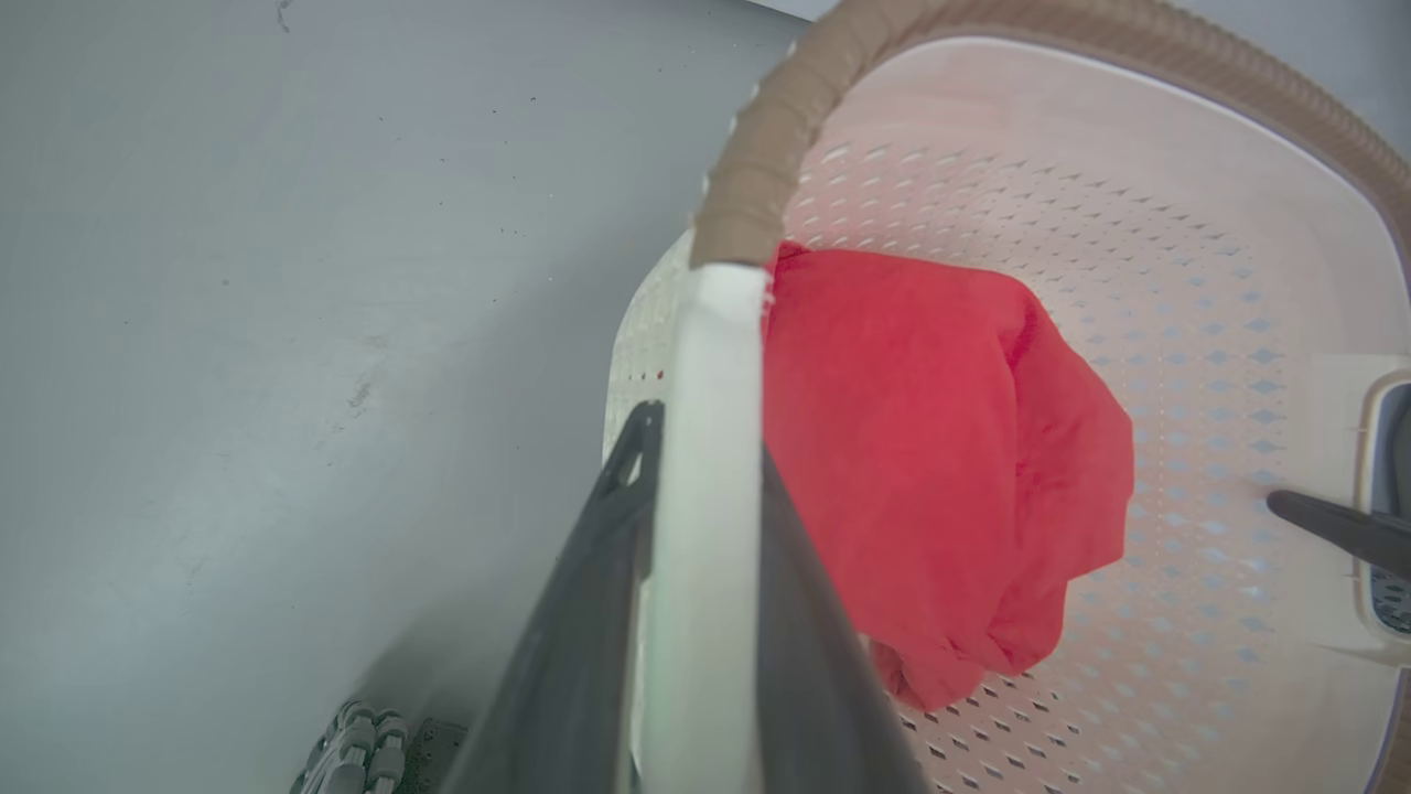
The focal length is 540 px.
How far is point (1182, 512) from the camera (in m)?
0.260
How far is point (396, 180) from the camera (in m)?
0.245
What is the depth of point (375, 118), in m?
0.241
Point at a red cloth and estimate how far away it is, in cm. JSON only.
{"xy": [874, 395], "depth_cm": 20.2}
